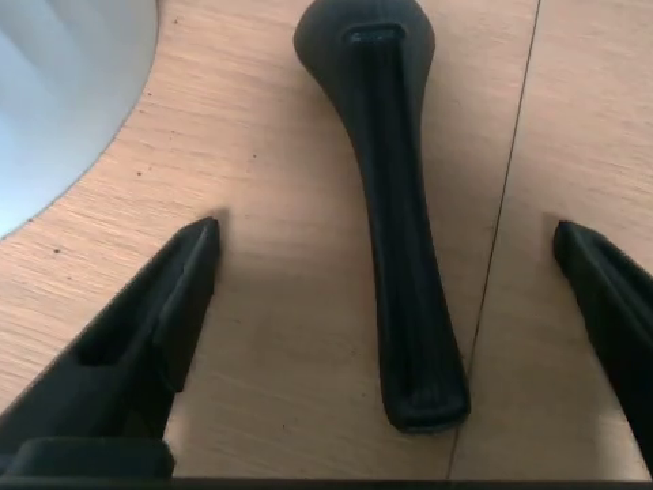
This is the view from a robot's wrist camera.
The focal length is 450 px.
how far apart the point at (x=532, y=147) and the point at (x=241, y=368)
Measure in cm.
The distance is about 11.1 cm.
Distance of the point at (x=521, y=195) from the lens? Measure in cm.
About 13.2 cm from the camera.
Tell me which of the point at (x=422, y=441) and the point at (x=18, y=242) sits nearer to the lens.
Going with the point at (x=422, y=441).
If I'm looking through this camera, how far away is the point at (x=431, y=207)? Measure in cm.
I'd say 13.5 cm.
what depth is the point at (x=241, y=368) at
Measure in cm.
12.6 cm or so.
